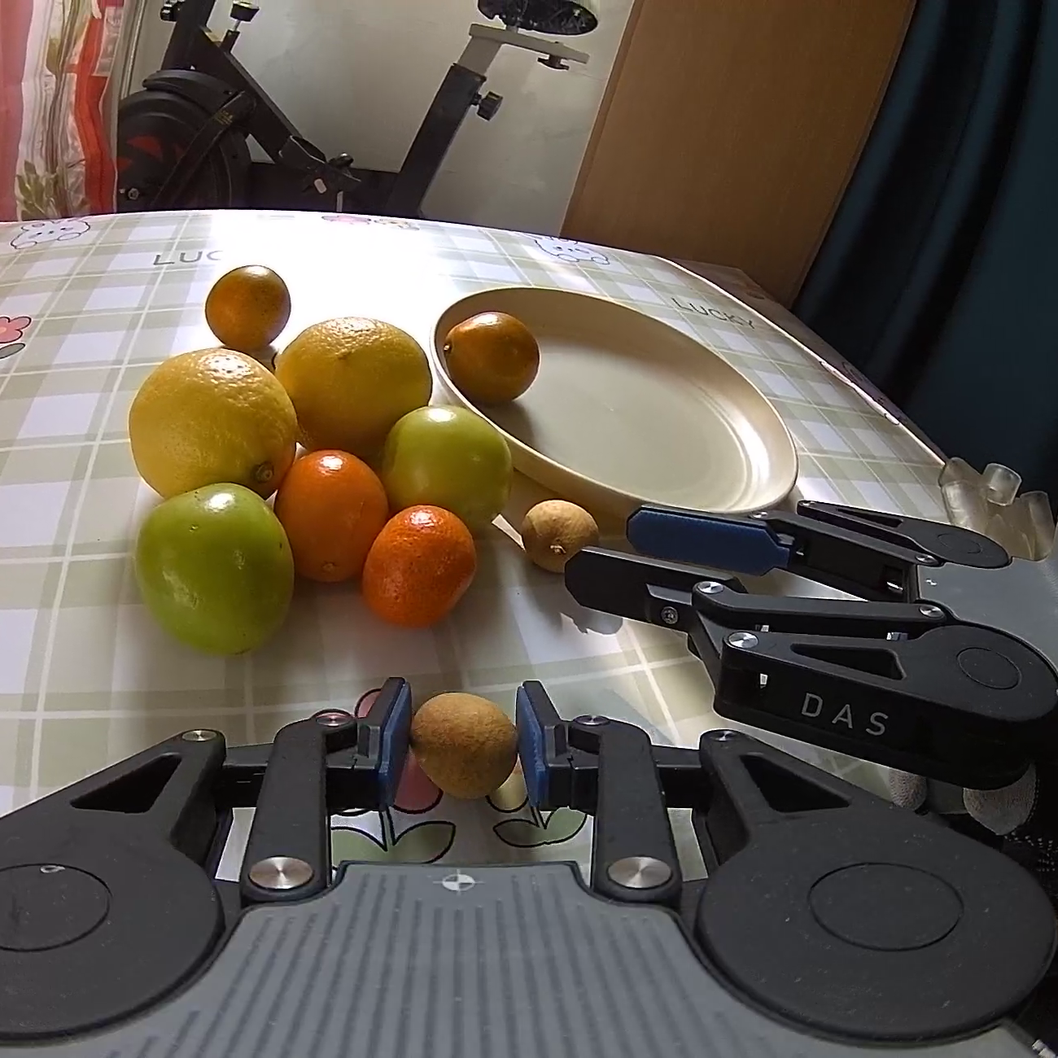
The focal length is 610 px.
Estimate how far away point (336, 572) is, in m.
0.186
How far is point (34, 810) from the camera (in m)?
0.062
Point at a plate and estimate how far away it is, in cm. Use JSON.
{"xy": [632, 413], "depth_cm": 31.3}
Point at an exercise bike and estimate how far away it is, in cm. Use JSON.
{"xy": [194, 115], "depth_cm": 88.2}
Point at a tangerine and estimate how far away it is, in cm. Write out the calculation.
Pixel: (420, 567)
Edges: (389, 621), (450, 512)
Size in pixels = sqrt((450 - 389)^2 + (621 - 512)^2) = 125 px
Actual size ≈ 3.7 cm
Distance from the camera = focal length * actual size / size in pixels = 610 * 3.7 / 125 = 18.1 cm
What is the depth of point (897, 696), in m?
0.097
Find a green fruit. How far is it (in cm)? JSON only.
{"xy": [212, 560], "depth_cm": 14.8}
